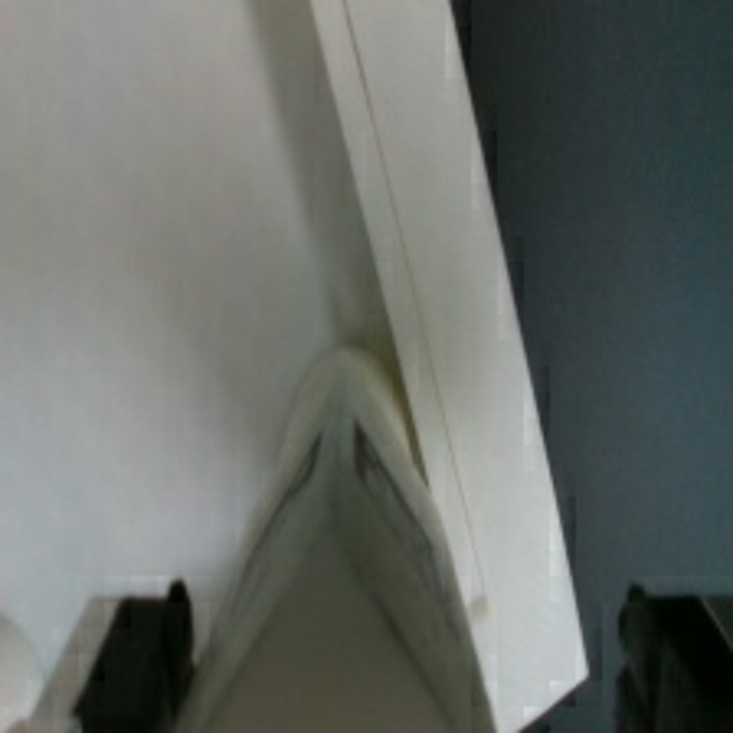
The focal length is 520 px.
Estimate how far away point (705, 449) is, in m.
0.153
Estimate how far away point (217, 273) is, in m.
0.137
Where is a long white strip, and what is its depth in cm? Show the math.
Pixel: (394, 73)
Edge pixels: (404, 367), (519, 339)
Span in the image = √((519 - 404)² + (367 - 339)²) = 118 px
Actual span ≈ 2.6 cm
Depth = focal length × actual span / span in the image = 520 × 2.6 / 118 = 11.5 cm
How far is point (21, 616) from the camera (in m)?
0.145
